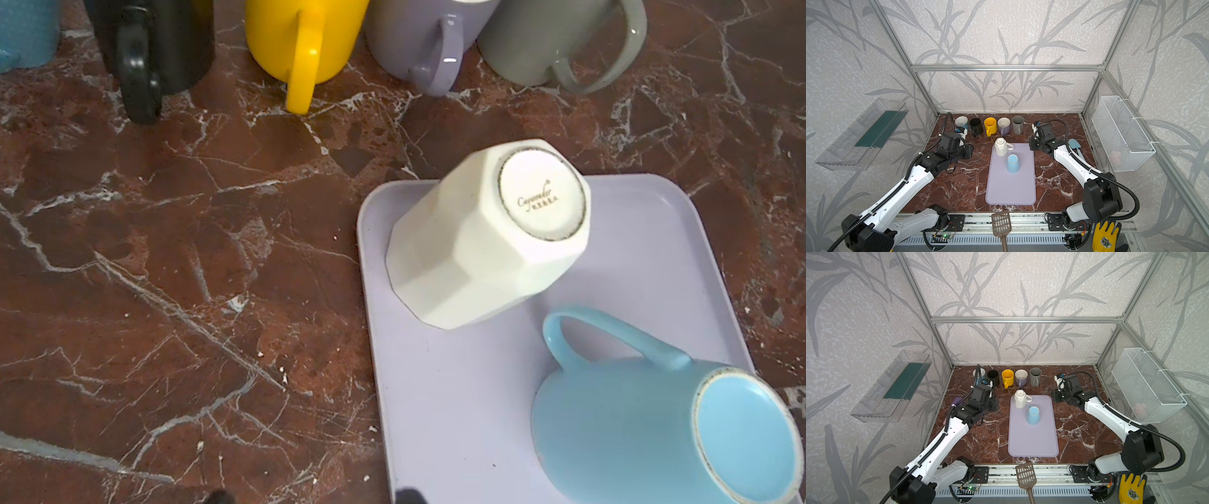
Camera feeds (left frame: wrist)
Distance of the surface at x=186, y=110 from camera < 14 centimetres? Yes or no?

No

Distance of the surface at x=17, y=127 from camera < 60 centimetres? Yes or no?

Yes

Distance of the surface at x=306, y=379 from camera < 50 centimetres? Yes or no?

Yes

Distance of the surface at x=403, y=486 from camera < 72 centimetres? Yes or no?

Yes

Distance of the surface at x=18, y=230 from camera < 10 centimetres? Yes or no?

No

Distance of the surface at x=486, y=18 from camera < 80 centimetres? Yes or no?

Yes

